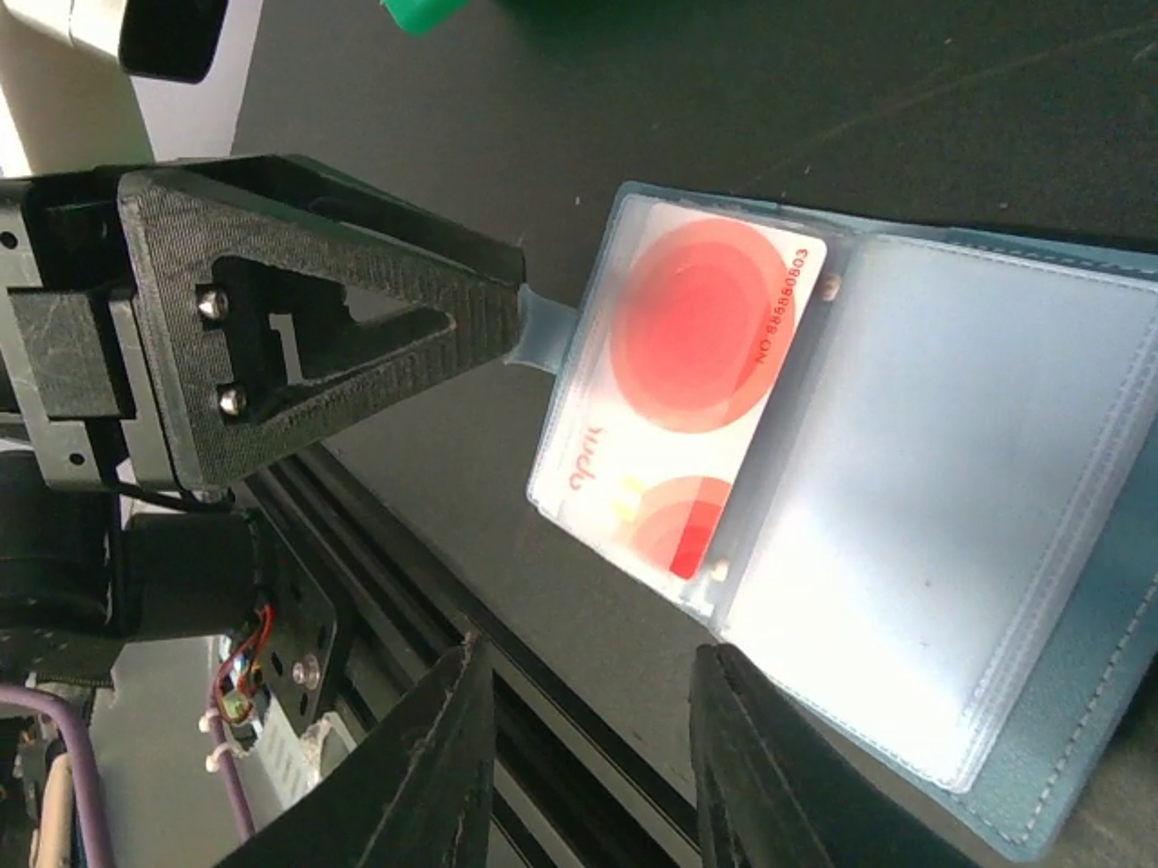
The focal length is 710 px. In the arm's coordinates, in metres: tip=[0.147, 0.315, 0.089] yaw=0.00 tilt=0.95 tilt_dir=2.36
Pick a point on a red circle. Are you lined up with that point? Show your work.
Red circle: at (701, 335)
Going straight down, the gripper lands at: (842, 635)
Offset right in the picture: about -0.030 m
Offset up in the picture: about 0.070 m
Picture right, in the arm's axes = (cos(yaw), sin(yaw)) = (cos(0.00), sin(0.00)) = (1.000, 0.000)
Picture up, in the arm's axes = (-sin(yaw), cos(yaw)) = (0.000, 1.000)
Move = offset right * picture right + offset up * picture up = -0.030 * (1.000, 0.000) + 0.070 * (0.000, 1.000) = (-0.030, 0.070) m
Goal = tip + move = (0.147, 0.315) + (-0.030, 0.070) = (0.117, 0.385) m
Length of the move = sqrt((-0.030)^2 + 0.070^2) = 0.076 m
Lined up (within 0.02 m)? 0.076 >= 0.02, so no
